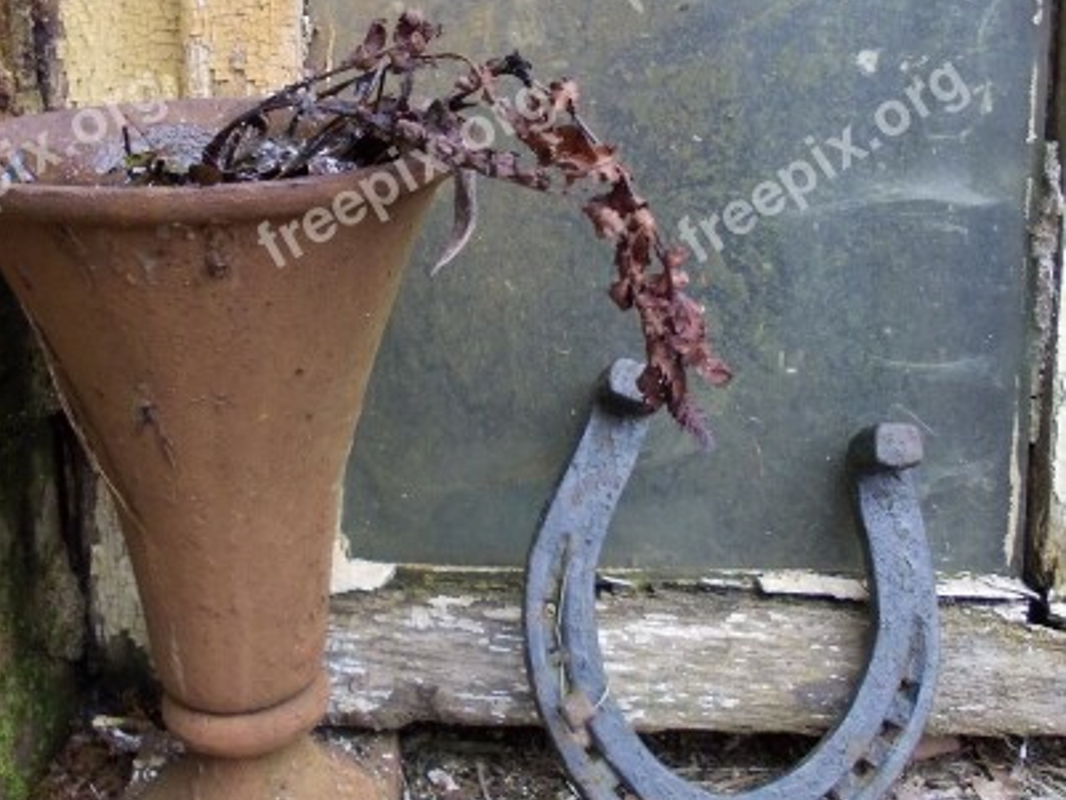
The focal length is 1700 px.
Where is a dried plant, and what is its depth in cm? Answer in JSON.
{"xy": [447, 134], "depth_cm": 46.2}
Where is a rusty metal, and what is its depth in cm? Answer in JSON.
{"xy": [612, 740], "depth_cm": 56.5}
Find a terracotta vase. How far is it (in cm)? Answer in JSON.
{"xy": [219, 500], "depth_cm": 48.9}
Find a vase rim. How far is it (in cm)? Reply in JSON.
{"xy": [131, 200], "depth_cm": 44.1}
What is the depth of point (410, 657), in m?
0.610
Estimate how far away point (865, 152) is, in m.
0.605
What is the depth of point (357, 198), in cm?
46.0
